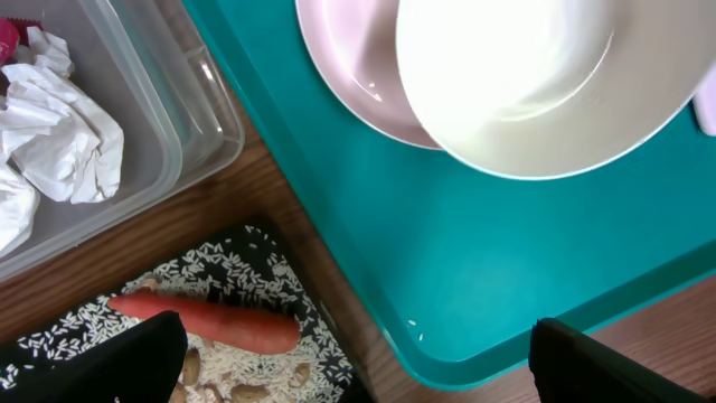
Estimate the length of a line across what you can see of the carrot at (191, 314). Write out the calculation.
Physical span ≈ 12.5 cm
Endpoints: (118, 296), (296, 340)
Apparent span = √((296 - 118)² + (340 - 296)²) = 183 px
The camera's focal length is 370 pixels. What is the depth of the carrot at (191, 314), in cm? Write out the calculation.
Distance from the camera = focal length × physical span / apparent span = 370 × 12.5 / 183 = 25.3 cm
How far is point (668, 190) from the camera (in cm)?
25.8
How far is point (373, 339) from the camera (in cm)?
28.6
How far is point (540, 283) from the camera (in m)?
0.27
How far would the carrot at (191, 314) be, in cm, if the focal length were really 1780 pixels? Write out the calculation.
Distance from the camera = focal length × physical span / apparent span = 1780 × 12.5 / 183 = 121.6 cm
